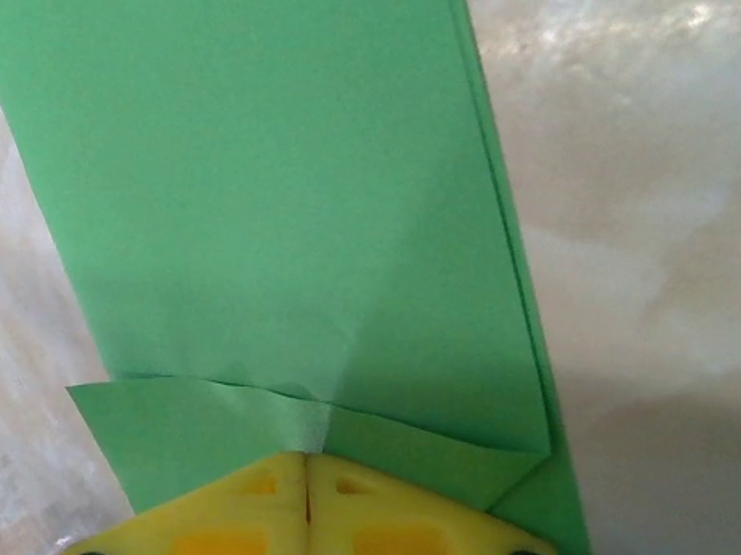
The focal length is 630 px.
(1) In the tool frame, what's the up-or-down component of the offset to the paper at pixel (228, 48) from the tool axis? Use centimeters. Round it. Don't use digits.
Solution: up six centimetres
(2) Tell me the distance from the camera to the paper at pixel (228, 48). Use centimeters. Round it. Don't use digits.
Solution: seven centimetres
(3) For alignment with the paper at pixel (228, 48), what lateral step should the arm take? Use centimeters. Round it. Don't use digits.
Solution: left one centimetre
